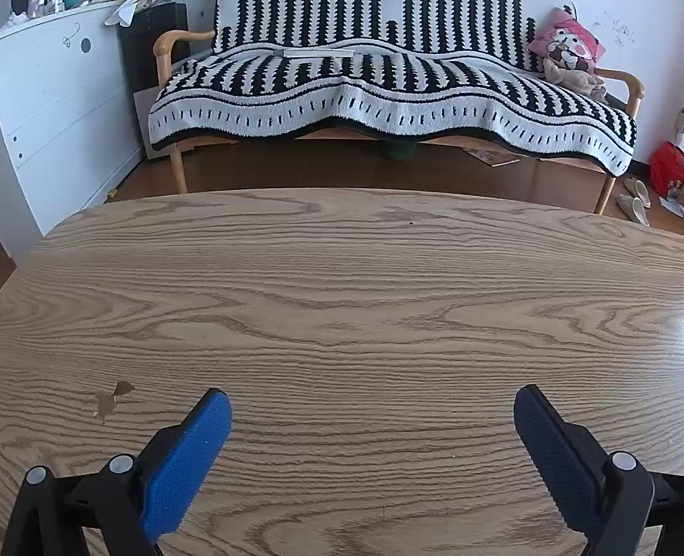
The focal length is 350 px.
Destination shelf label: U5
**Give me the depth of the spot at pixel column 108, row 289. In metres, please. Leave out the unit.**
0.304

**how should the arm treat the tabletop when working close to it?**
Approach slowly and keep the fingertips from scraping the surface, since it already has a chipped patch.

**Give me the range from the camera to the wood-grain table located at column 367, row 286. In metres, please. Leave out the unit.**
0.304

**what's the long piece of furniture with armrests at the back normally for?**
sitting on

**Please report the distance between the lens and the wooden sofa located at column 385, row 75. In metres, please. Leave out the unit.**
0.861

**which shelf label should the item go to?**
shelf U5

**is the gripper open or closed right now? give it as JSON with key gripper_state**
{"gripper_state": "open"}

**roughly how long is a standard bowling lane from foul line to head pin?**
It's about 18.3 metres, or 60 feet, from the foul line to the head pin.

